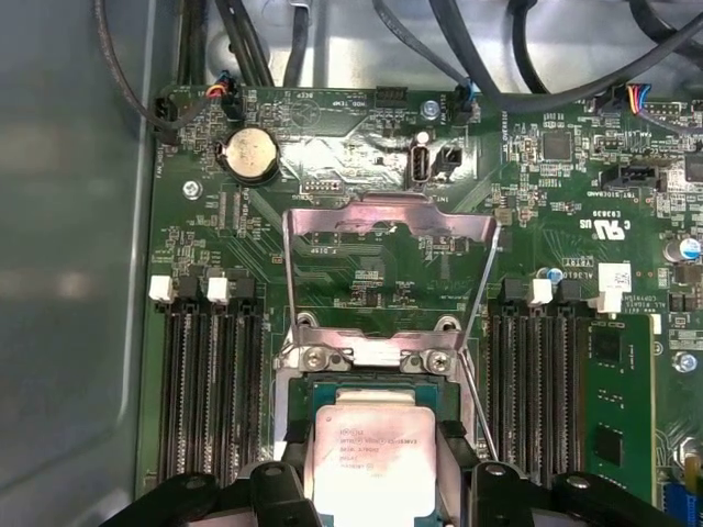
**Question:** Is the chip seen at [555, 142] broader than 3 cm? (Y/N)
**Answer:** N

**Question:** The camera is staying still. Which way should the chip seen at [555, 142] move so it's centred from side to side in the photo?
**Answer:** Left

**Question:** Looking through the camera, how would the motherboard seen at [572, 269] have to move, left/right, up/down and forward/back, to end up at the chip seen at [555, 142]?
**Answer:** 0.5 cm left, then 5.2 cm up, then 0.4 cm forward

